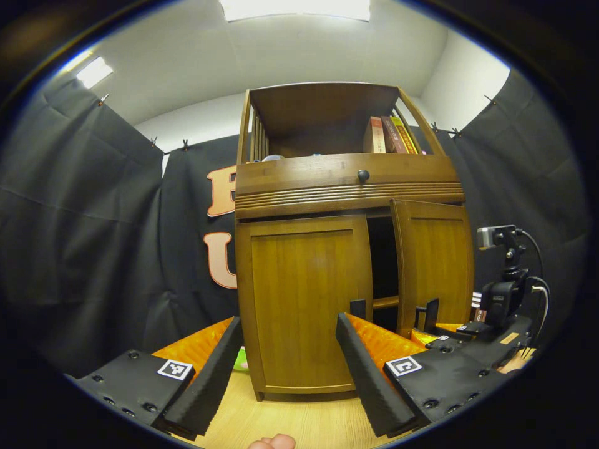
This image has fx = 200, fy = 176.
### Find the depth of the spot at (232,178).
38.1 in

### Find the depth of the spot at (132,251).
26.7 in

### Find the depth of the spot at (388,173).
16.2 in

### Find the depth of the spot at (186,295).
33.4 in

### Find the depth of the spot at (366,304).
14.0 in

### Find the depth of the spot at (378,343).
3.7 in

